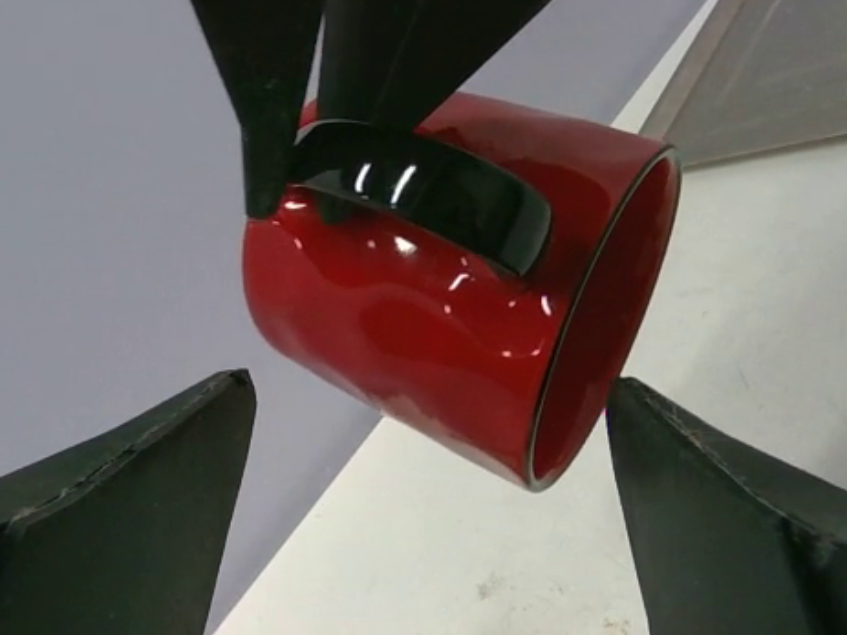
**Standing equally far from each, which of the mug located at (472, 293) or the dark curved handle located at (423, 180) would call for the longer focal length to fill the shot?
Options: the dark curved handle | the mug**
the dark curved handle

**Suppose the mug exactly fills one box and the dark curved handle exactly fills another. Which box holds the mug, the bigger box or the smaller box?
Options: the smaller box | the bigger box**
the bigger box

